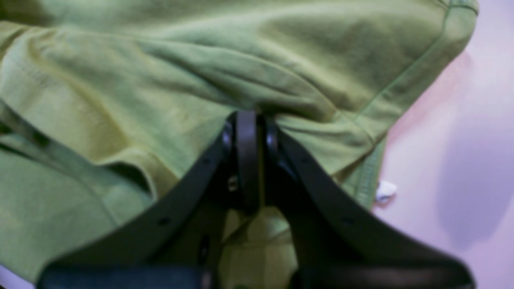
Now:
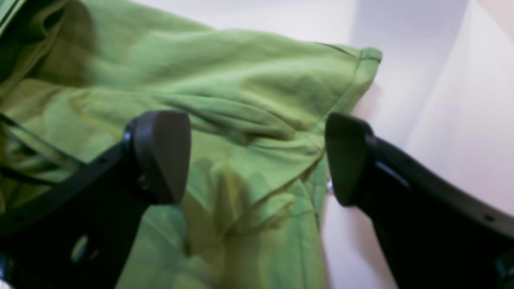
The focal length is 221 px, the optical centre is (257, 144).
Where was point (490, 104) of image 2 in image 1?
out of view
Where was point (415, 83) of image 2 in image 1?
out of view
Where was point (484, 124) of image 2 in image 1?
out of view
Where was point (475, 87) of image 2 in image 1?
out of view
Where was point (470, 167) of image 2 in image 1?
out of view
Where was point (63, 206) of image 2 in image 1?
on the gripper
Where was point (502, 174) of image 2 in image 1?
out of view
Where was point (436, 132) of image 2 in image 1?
out of view
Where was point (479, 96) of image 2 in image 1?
out of view
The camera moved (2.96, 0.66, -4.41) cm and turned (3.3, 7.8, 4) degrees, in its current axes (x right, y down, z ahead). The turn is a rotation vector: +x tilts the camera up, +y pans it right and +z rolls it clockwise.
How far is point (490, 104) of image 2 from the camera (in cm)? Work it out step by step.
Same point in image 1: out of view, so can't triangulate
Depth by eye ≈ 24.0 cm
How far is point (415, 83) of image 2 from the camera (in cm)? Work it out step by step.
Same point in image 1: out of view, so can't triangulate
Depth by eye ≈ 21.6 cm
